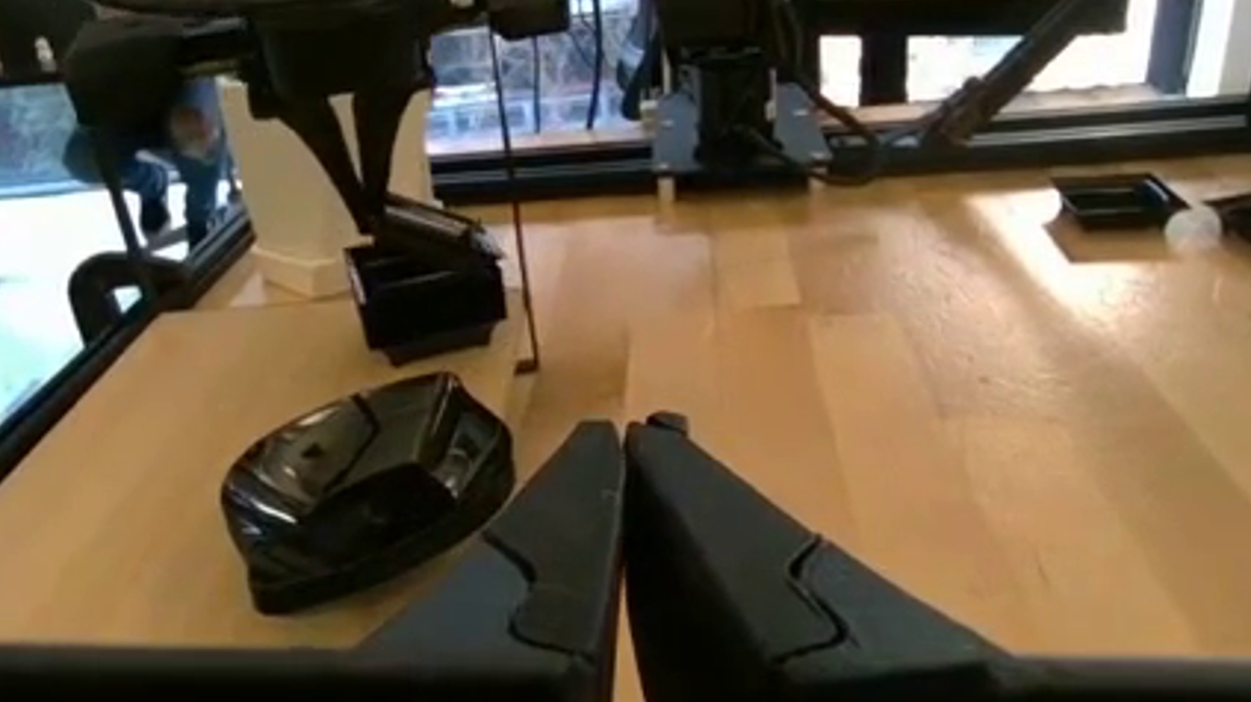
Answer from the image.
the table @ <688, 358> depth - 19.4 in
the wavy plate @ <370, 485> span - 4.2 in
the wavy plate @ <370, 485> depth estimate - 12.9 in
